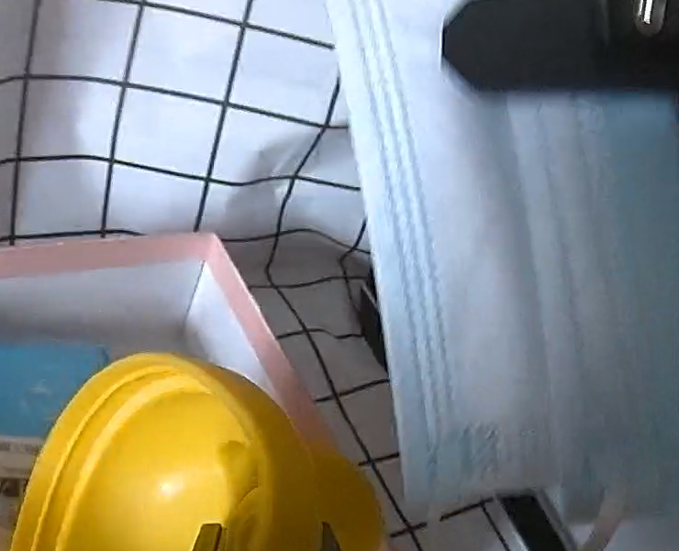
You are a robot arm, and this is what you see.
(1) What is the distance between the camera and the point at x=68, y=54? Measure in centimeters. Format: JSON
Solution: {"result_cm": 27.1}
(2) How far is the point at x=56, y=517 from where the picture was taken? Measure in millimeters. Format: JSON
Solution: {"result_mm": 168}
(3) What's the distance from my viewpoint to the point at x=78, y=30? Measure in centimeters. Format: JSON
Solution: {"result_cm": 26.8}
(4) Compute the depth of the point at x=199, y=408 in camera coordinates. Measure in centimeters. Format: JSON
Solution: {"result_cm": 16.1}
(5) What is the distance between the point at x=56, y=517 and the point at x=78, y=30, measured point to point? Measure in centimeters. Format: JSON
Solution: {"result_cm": 20.4}
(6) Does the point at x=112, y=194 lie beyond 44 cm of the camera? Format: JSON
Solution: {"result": false}
